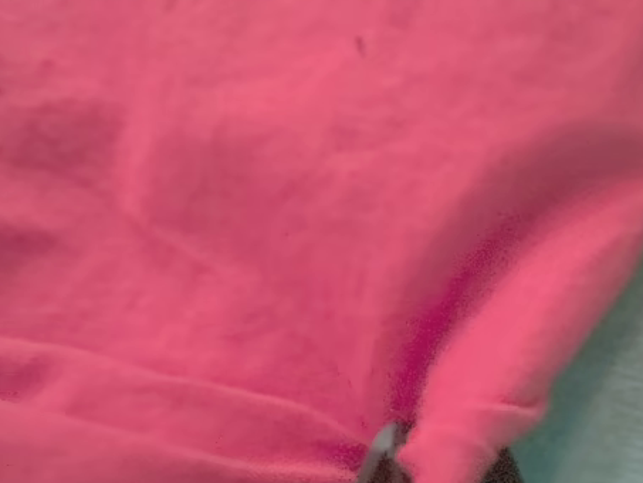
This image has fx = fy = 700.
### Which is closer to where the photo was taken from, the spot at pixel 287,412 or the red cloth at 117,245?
The spot at pixel 287,412, it seems.

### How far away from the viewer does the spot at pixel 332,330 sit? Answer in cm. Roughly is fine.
Approximately 11 cm.

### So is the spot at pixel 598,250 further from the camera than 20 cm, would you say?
nope

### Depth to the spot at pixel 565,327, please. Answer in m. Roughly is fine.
0.09 m or so.

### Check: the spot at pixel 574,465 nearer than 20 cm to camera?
yep

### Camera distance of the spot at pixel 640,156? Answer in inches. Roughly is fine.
4 in or so.

